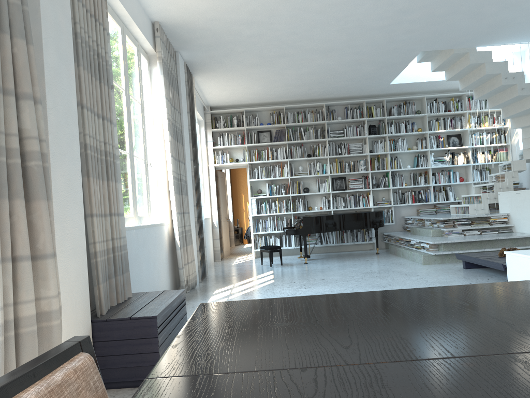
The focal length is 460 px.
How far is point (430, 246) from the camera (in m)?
7.117
